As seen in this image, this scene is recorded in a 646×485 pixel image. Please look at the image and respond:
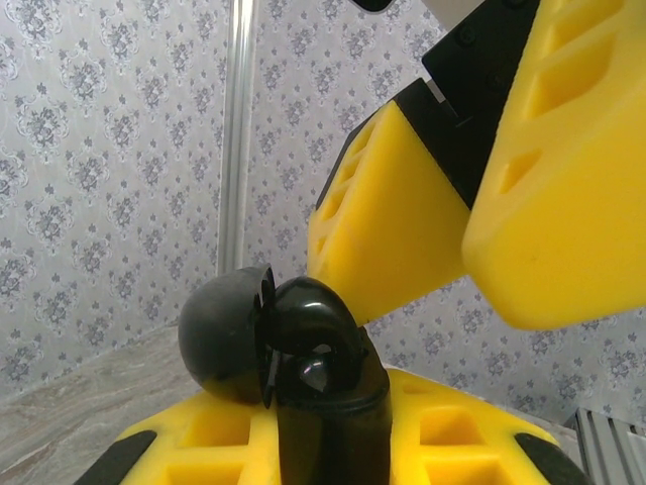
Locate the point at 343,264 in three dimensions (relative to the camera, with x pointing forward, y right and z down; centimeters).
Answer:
(9.4, 0.4, 0.5)

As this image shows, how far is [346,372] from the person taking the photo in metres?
0.069

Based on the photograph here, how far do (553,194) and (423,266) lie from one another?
0.209ft

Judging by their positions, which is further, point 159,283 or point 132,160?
point 159,283

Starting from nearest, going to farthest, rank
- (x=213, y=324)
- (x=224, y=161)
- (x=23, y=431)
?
(x=213, y=324) → (x=23, y=431) → (x=224, y=161)

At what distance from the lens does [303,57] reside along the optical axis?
2.488 ft

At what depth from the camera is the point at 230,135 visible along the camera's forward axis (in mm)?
832

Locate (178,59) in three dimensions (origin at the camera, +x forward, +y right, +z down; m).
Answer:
(0.687, -0.262, -0.321)

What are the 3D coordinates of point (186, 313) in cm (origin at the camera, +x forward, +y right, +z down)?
(6.9, -2.5, 1.2)

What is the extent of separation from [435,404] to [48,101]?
2.068 feet

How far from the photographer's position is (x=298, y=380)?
6.7 centimetres

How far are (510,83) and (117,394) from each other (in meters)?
0.631

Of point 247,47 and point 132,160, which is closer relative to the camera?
point 132,160

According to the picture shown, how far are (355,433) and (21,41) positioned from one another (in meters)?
0.626

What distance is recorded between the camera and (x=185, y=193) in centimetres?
77.1

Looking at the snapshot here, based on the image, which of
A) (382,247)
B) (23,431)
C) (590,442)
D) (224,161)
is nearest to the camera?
(382,247)

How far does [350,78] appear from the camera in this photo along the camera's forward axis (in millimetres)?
727

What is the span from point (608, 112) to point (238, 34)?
0.864 meters

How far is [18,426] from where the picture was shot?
19.23 inches

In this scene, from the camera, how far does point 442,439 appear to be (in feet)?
0.228

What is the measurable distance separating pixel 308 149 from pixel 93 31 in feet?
1.287

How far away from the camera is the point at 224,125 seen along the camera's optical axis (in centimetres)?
82.6
